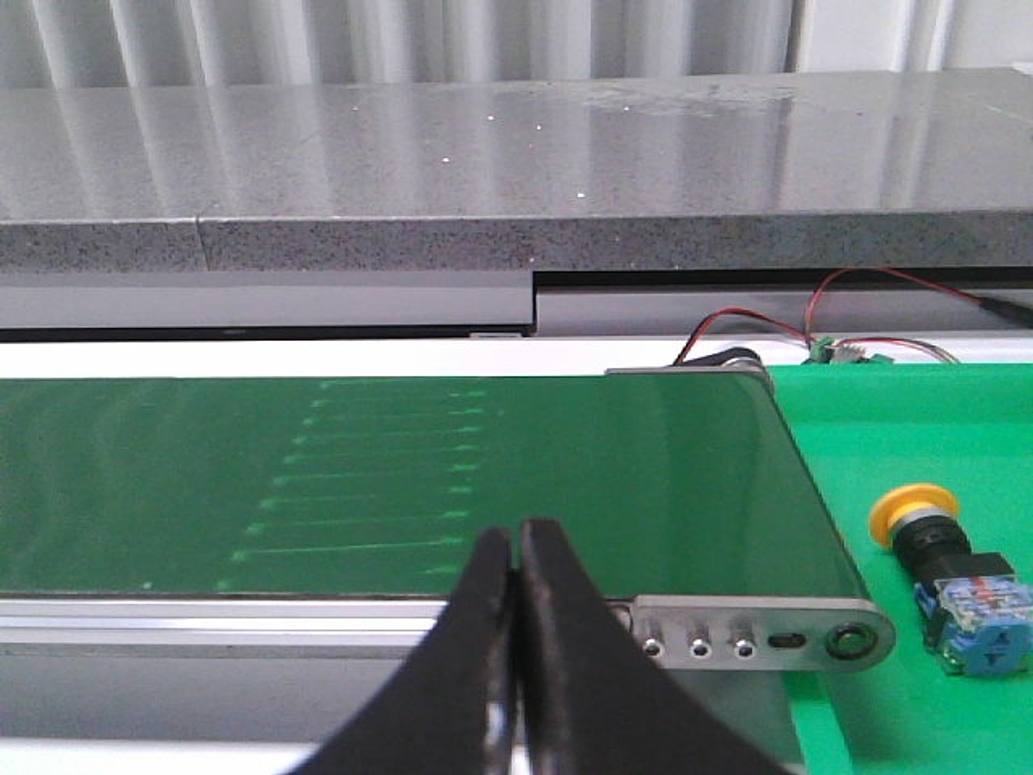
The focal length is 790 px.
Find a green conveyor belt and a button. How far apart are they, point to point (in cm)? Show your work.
Green conveyor belt: pixel (483, 467), depth ≈ 32.2 cm
Button: pixel (946, 572), depth ≈ 31.6 cm
Gap across the image ≈ 18.7 cm
Depth gap = 32.2 - 31.6 = 0.6 cm
Distance = √(gap across the image² + depth gap²) = √(18.7² + 0.6²) = 18.7 cm
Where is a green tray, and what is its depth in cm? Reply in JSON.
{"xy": [903, 422], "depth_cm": 45.4}
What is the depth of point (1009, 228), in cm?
50.7
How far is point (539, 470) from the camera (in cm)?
31.9
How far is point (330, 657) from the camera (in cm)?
26.7
